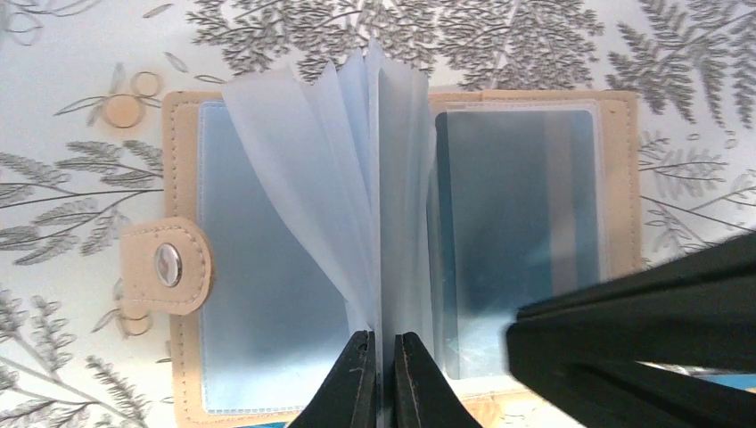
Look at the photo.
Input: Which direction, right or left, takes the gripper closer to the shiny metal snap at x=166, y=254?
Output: left
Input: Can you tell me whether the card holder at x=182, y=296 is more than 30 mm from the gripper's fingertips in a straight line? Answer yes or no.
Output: yes
